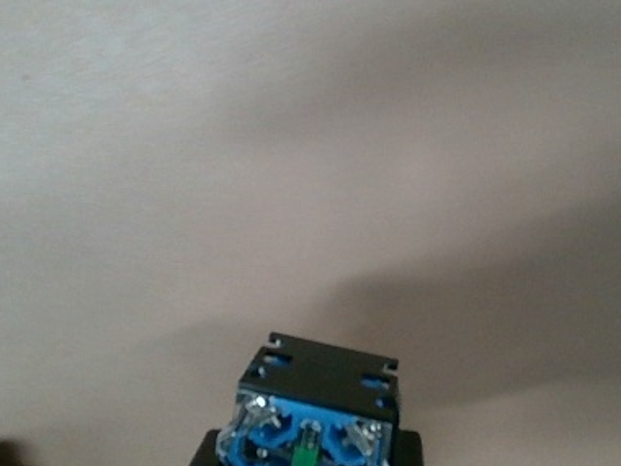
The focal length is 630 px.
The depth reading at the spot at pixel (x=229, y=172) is 7.6 in.
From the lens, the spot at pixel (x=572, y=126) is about 6.8 in away.
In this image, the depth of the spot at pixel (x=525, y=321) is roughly 7.6 in.
